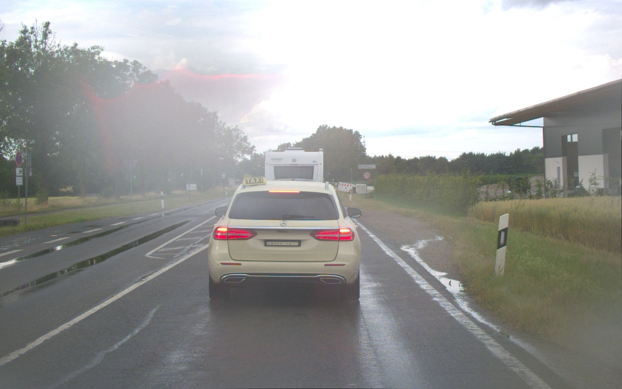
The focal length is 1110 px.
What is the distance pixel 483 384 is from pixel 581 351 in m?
1.76

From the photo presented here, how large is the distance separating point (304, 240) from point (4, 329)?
341cm

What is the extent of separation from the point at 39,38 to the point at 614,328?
7082cm

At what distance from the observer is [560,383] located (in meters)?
8.23

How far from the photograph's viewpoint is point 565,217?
30.7 meters

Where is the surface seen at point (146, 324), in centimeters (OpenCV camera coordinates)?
(-171, 140, 1169)

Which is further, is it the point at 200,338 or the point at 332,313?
the point at 332,313

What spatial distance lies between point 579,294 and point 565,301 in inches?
22.4

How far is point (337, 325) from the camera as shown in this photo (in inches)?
476

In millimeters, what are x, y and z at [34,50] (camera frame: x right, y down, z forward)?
(-15539, -7840, 62747)

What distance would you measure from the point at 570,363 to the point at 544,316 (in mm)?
2032

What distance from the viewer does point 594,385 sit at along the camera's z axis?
8192 mm

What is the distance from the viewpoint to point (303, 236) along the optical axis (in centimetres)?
1256

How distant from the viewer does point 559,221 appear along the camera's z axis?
31740 millimetres

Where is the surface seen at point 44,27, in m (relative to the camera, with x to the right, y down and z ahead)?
(-18.10, -11.09, 76.03)

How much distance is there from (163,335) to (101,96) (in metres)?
68.7

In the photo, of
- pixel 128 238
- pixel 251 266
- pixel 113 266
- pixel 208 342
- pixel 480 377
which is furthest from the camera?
pixel 128 238

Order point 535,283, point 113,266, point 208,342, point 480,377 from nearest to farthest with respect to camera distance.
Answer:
point 480,377 < point 208,342 < point 535,283 < point 113,266

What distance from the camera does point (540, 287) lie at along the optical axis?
42.7 ft

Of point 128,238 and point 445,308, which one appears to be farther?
point 128,238

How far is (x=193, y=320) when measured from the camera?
39.5 feet

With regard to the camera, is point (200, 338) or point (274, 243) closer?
point (200, 338)

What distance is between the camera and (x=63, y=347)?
988cm
